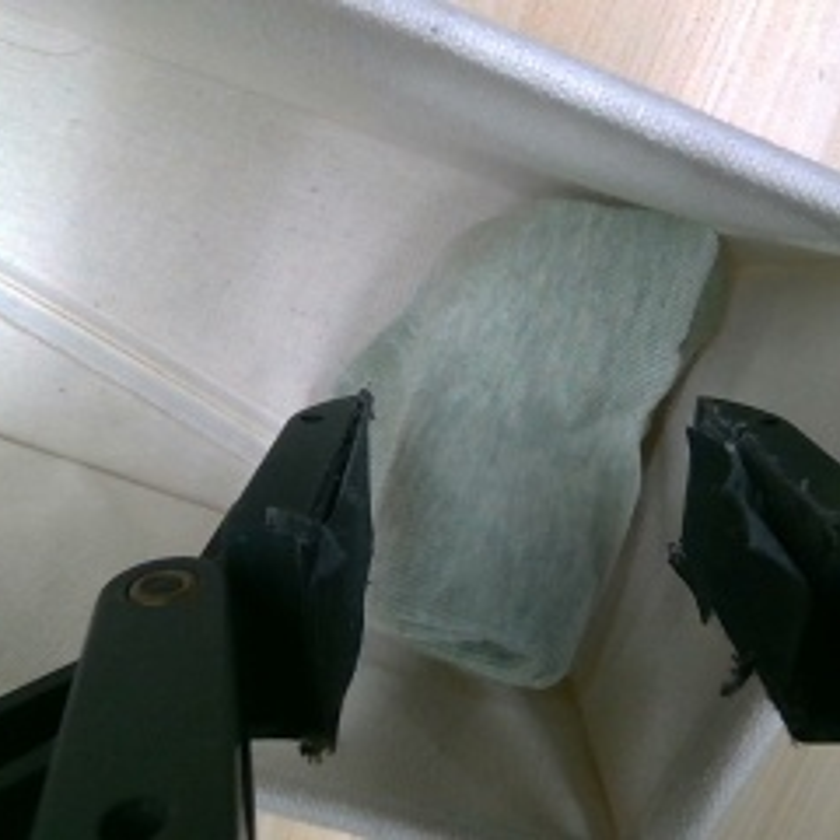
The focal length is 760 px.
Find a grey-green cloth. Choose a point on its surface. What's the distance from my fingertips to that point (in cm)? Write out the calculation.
Where the fingertips would meet: at (530, 470), depth: about 11.4 cm
Grey-green cloth: at (519, 372), depth: about 13.1 cm
Ahead = object depth - fingertip depth = 13.1 - 11.4 = 1.7 cm
Right of the fingertips: about 0.0 cm
Down from the fingertips: about -1.6 cm
Total distance = sqrt(ahead^2 + right^2 + down^2) = sqrt(1.7^2 + 0.0^2 + (-1.6)^2) = 2.3 cm
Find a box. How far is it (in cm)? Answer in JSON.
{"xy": [92, 208], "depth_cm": 17.9}
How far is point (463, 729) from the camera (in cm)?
12.5
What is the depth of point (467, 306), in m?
0.134
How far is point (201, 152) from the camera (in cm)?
17.8
